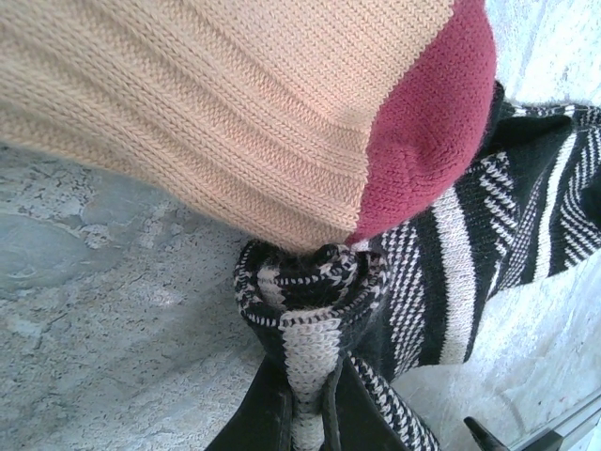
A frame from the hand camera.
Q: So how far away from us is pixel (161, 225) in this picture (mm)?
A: Around 83 mm
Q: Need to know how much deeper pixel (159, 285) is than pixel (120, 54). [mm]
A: Around 26 mm
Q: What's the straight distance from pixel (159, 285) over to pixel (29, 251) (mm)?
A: Around 27 mm
